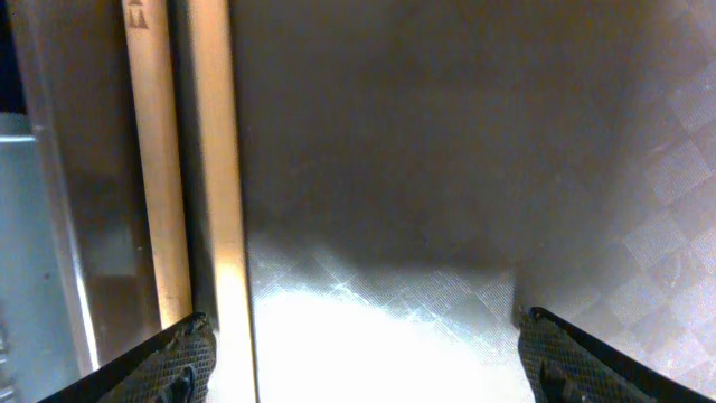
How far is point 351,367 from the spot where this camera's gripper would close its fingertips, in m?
0.018

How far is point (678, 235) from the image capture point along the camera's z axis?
93 millimetres

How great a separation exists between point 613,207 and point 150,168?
0.113m

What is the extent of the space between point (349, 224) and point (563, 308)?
0.064 m

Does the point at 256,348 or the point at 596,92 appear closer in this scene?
the point at 596,92

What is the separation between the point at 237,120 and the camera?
0.085m

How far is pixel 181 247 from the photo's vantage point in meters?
0.091

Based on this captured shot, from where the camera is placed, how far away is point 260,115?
3.32 inches

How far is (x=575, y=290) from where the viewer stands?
98 mm

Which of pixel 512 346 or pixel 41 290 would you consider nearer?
pixel 41 290

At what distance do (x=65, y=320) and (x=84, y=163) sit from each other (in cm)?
3.8

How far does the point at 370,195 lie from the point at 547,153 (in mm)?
44

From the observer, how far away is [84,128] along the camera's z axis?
7.5 cm

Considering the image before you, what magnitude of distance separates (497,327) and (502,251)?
0.023 metres

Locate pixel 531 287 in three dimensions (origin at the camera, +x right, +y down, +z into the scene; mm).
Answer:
(46, 23, 98)

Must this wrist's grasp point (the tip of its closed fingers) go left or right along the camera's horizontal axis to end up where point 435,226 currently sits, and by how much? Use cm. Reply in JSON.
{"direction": "right", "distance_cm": 2.0}

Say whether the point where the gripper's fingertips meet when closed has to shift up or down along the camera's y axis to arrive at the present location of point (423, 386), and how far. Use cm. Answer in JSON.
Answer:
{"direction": "down", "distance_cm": 2.1}

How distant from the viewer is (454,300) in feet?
0.325

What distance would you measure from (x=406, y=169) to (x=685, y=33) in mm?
67

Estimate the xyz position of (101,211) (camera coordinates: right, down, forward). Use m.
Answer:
(-0.059, 0.002, 0.082)

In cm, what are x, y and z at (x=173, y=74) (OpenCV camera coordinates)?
(-4.2, -2.9, 8.1)

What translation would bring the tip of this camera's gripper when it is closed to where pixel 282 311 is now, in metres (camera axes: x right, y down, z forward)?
(-0.021, -0.004, 0.005)

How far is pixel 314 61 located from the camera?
81mm

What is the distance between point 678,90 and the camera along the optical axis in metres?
0.082

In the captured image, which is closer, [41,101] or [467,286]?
[41,101]
